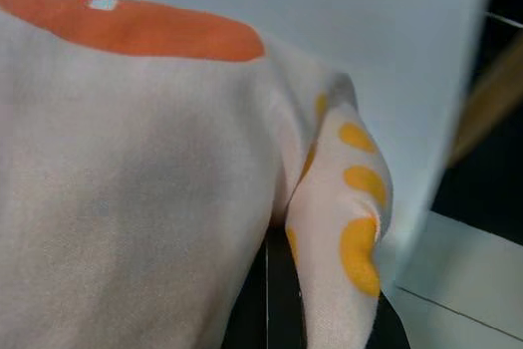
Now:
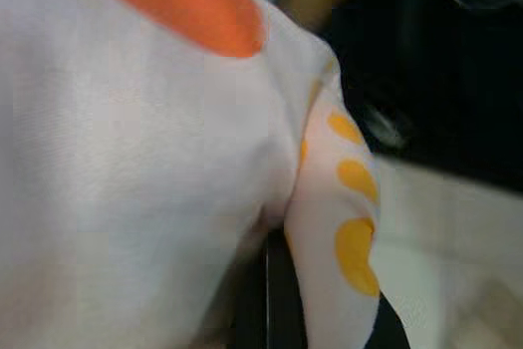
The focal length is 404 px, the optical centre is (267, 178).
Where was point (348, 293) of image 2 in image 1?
moved
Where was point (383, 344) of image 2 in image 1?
on the gripper
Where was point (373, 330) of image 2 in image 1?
on the gripper
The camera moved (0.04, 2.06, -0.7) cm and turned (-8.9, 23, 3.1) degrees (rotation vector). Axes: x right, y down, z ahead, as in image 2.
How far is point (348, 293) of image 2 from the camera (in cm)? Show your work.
Same point in image 1: it moved, so can't triangulate
Estimated depth ~ 6.7 cm
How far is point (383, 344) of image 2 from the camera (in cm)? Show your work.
Same point in image 1: it moves with the camera, so can't triangulate
Estimated depth ~ 6.5 cm
